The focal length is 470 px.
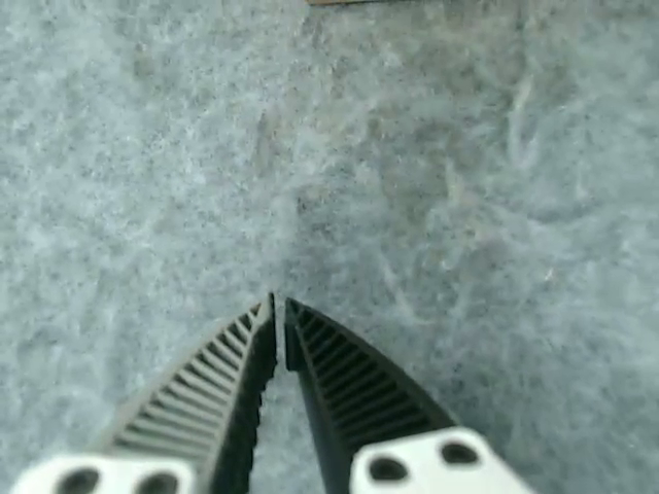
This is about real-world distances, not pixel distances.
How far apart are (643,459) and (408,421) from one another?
0.309 feet

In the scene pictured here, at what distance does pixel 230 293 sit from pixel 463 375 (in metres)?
0.073

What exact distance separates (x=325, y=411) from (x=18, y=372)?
107 mm

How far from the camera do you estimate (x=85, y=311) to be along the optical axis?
5.61 inches

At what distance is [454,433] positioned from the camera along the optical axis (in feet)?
0.256

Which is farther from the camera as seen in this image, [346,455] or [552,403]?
[552,403]

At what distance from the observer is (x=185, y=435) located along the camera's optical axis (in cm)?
8.1

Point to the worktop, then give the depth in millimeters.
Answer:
[463, 206], 139 millimeters

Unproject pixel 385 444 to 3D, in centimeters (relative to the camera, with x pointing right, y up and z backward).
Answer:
(1.0, -3.3, -7.7)

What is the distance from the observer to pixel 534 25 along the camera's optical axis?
0.142 m

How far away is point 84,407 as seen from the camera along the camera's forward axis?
0.458 ft

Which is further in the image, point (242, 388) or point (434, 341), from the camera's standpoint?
point (434, 341)

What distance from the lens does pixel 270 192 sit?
143 mm

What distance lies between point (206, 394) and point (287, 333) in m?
0.030

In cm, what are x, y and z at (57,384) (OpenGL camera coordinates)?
(-8.0, -4.2, -14.1)

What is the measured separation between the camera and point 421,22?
5.72 inches

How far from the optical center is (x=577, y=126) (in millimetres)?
140
